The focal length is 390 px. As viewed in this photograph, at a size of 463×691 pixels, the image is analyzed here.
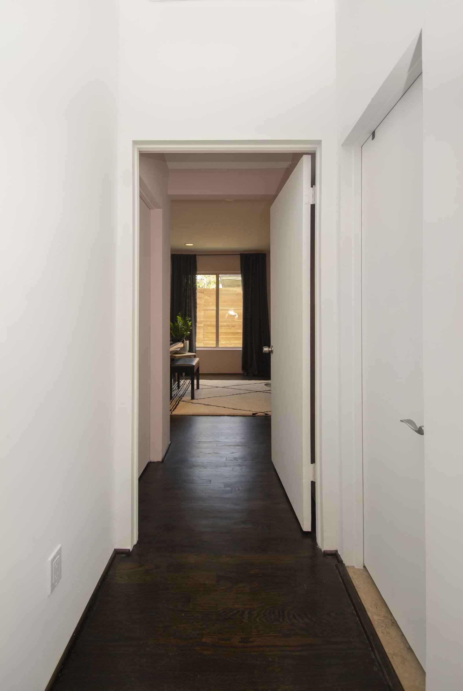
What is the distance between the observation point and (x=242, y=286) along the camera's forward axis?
841 centimetres

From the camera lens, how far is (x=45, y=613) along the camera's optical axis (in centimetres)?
119

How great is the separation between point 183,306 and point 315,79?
669 cm

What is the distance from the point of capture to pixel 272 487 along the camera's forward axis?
106 inches

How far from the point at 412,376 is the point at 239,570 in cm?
120

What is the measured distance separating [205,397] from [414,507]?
4.72 metres

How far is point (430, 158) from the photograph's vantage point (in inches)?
40.1

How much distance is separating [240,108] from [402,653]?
2345 millimetres

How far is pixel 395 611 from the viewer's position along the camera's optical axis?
4.79 ft

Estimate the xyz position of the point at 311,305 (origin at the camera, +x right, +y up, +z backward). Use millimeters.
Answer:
(515, 261, -2514)

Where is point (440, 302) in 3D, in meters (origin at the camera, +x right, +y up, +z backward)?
(0.53, 0.11, -0.98)

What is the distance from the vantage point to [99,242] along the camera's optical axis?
165 centimetres

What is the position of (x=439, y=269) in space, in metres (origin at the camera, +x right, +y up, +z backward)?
(0.53, 0.19, -0.98)

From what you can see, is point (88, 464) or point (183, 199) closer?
point (88, 464)

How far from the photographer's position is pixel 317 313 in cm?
195

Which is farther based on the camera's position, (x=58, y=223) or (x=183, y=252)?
(x=183, y=252)

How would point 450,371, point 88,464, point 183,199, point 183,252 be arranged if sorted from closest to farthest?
1. point 450,371
2. point 88,464
3. point 183,199
4. point 183,252

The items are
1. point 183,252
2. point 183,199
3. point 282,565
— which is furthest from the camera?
point 183,252

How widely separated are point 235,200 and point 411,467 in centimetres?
380

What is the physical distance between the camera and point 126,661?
1.32 meters

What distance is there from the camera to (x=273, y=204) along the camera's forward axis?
285 centimetres

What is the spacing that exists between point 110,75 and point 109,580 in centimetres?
229
